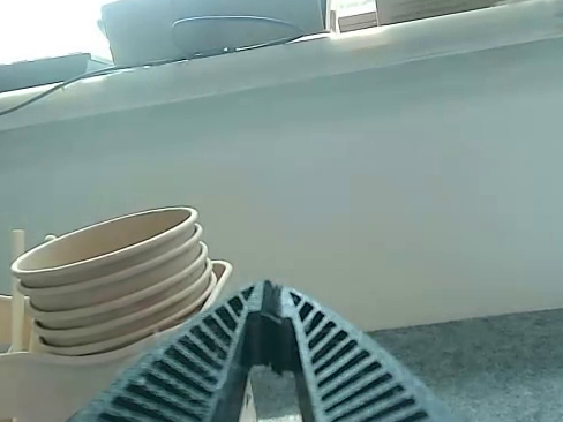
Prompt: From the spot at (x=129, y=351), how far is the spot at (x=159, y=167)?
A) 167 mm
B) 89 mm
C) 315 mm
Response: C

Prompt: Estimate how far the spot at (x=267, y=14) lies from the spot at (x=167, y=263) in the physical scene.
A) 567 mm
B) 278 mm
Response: B

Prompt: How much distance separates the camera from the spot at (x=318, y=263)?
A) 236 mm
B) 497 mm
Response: B

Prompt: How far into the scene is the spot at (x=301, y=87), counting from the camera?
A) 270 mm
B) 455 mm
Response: B

